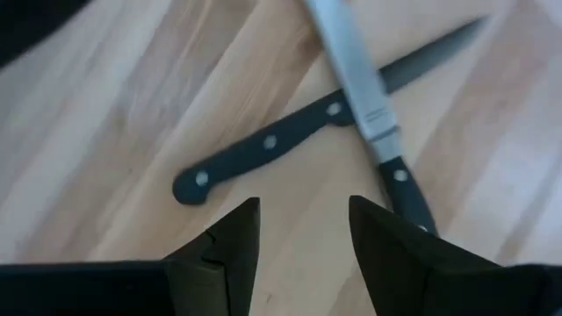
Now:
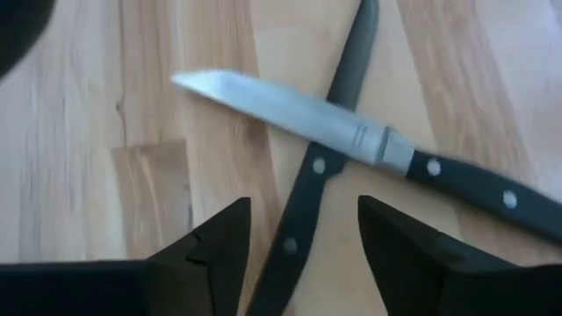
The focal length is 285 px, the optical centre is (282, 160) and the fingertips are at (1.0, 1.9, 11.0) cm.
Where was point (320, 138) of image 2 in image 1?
[351, 94]
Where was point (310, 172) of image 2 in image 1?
[323, 108]
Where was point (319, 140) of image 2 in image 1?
[348, 93]
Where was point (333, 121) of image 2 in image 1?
[369, 88]
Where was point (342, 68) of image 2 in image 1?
[408, 59]
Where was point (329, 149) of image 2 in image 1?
[347, 105]
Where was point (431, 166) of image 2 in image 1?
[399, 173]
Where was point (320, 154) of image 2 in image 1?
[340, 102]
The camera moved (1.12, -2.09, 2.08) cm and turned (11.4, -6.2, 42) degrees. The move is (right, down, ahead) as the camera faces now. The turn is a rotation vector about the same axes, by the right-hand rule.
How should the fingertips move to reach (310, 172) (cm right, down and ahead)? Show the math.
Match in image 1: (323, 108)
Lens distortion: small
With the camera's turn undone = (323, 108) rotated by (-11.4, 6.2, -42) degrees = (326, 135)
Disparity in y = 135 - 172 = -37 px
Pixels from centre = 135 - 160 = -25 px
Depth = (focal length · move down - pixels from centre · move ahead) / disparity = (285 · (-2.09) - (-25) · 2.08) / (-37) = (-595.65 - (-52)) / (-37) = -543.65 / (-37) = 14.7 cm
Right of the camera = (x - centre x) · depth / focal length = (310 - 282) · 14.7 / 285 = 1.4 cm
Down from the camera = (y - centre y) · depth / focal length = (172 - 160) · 14.7 / 285 = 0.6 cm
From the fingertips = (right, down, depth) - fingertips = (1.4, 0.6, 14.7) - (1.0, 1.9, 11.0) = (0.4, -1.3, 3.7) cm
Between the fingers? no
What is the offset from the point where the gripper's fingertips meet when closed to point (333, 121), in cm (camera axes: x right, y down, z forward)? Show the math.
Match in image 1: (369, 88)
Lens distortion: small
With the camera's turn undone = (369, 88) rotated by (-11.4, 6.2, -42) degrees = (346, 91)
Disparity in y = 91 - 121 = -30 px
Pixels from centre = 91 - 160 = -69 px
Depth = (focal length · move down - pixels from centre · move ahead) / disparity = (285 · (-2.09) - (-69) · 2.08) / (-30) = (-595.65 - (-143.52)) / (-30) = -452.13 / (-30) = 15.1 cm
Right of the camera = (x - centre x) · depth / focal length = (333 - 282) · 15.1 / 285 = 2.7 cm
Down from the camera = (y - centre y) · depth / focal length = (121 - 160) · 15.1 / 285 = -2.1 cm
From the fingertips = (right, down, depth) - fingertips = (2.7, -2.1, 15.1) - (1.0, 1.9, 11.0) = (1.7, -4.0, 4.1) cm
Between the fingers? no
